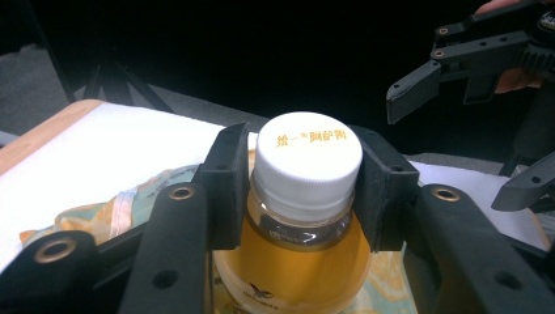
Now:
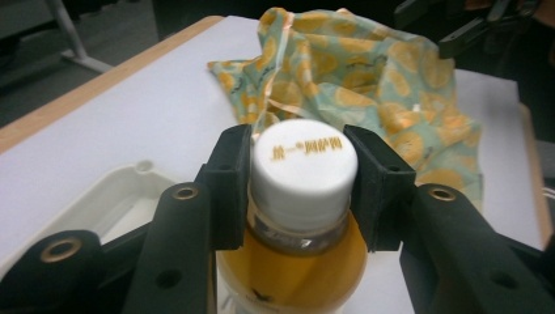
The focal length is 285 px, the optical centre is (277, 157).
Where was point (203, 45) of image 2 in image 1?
[40, 173]
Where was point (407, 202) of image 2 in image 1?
on the gripper
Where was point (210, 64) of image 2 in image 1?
[23, 239]
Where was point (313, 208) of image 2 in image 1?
moved
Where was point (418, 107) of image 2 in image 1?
out of view
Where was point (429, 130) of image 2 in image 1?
out of view
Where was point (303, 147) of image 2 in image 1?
moved
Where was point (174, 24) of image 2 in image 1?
[83, 78]
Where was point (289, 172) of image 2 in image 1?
moved
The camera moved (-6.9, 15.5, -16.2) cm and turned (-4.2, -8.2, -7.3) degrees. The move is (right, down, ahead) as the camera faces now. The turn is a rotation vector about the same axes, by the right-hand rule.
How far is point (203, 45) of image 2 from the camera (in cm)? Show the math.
Same point in image 1: (40, 173)
Lens distortion: small
Corrected for the turn = (40, 173) rotated by (4.2, 8.2, 7.3) degrees = (103, 127)
Parallax in x = 103 − 203 = -100 px
Pixels from centre = 103 − 277 = -174 px
Depth = (focal length × move right − pixels from centre × move ahead) ÷ parallax = (285 × (-6.9) − (-174) × (-16.2)) ÷ (-100) = (-1966.5 − 2818.8) ÷ (-100) = -4785.3 ÷ (-100) = 47.9 cm
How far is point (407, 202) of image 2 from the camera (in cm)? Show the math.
Same point in image 1: it moves with the camera, so can't triangulate
Estimated depth ≈ 7.9 cm
